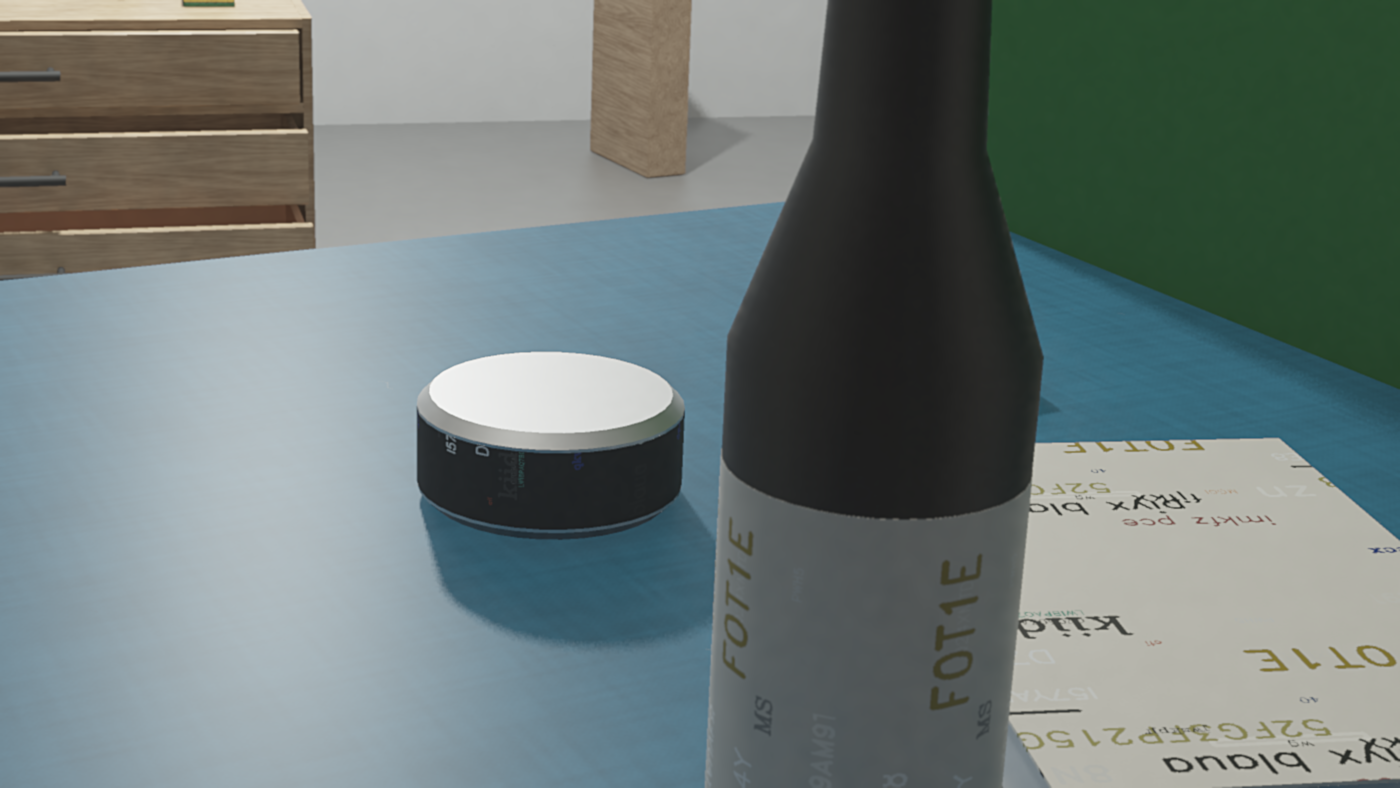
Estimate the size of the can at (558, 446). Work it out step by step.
Physical size ≈ 8.3 cm
Edges: (417, 446), (683, 446)
Size in the image = 683 − 417 = 266 px
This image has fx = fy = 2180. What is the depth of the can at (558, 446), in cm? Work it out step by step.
Distance = focal length × physical size ÷ size in the image = 2180 × 8.3 ÷ 266 = 68.0 cm
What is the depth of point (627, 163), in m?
3.824
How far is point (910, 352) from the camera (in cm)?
38.5
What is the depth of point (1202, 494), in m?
0.667
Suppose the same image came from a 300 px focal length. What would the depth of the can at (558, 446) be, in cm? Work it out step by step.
Distance = focal length × physical size ÷ size in the image = 300 × 8.3 ÷ 266 = 9.4 cm
